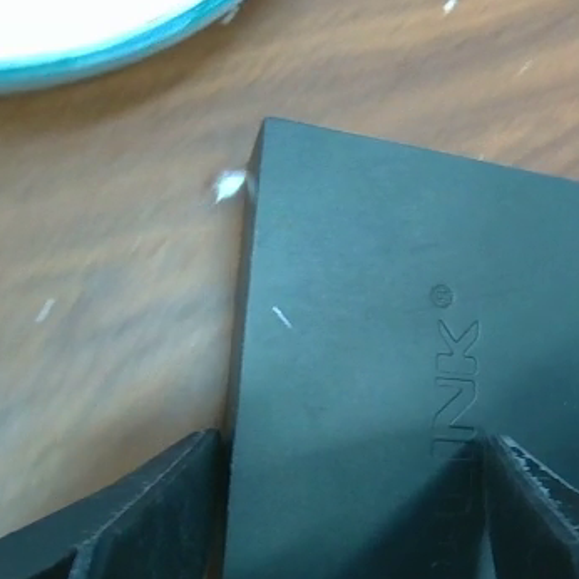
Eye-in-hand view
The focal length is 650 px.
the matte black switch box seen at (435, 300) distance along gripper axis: 3 centimetres
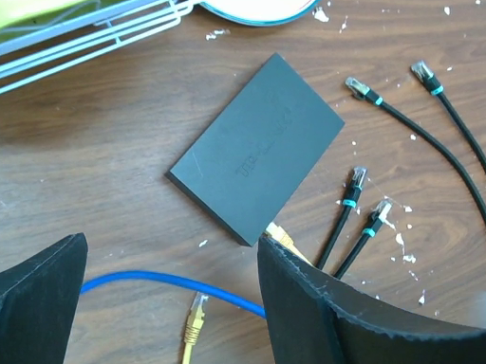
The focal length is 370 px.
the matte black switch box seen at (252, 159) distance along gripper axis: 16 centimetres
